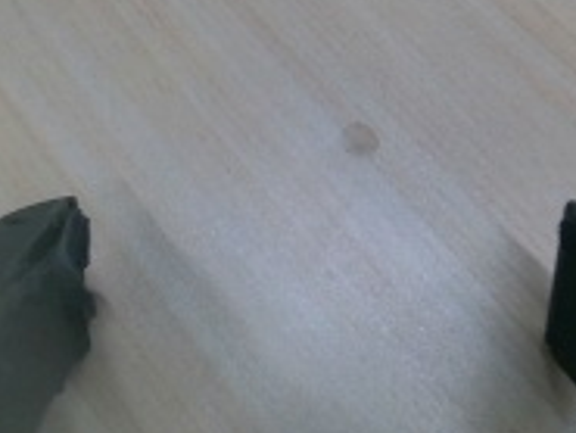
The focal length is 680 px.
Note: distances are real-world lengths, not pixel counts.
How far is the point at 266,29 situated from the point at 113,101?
0.031m

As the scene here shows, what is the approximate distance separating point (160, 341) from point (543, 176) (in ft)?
0.224

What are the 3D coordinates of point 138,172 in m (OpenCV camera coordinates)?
(-0.025, -0.007, 0.113)

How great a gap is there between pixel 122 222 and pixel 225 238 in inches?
0.67

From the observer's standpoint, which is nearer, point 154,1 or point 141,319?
point 141,319

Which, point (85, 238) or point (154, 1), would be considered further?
point (154, 1)

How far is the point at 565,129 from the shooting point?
0.388ft

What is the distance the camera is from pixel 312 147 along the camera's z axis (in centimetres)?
11.5

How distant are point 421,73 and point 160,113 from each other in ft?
0.154

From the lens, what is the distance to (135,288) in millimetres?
106

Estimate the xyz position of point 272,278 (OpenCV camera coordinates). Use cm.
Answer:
(-0.3, 1.0, 10.7)

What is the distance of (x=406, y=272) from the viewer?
0.354 ft

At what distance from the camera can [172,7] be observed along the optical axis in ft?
0.409

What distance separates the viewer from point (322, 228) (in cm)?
11.0

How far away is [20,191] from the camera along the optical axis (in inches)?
4.37

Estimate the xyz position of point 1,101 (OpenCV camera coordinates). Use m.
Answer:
(-0.051, -0.020, 0.117)

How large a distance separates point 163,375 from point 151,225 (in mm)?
24

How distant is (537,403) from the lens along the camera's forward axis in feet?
0.334

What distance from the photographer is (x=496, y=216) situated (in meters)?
0.112
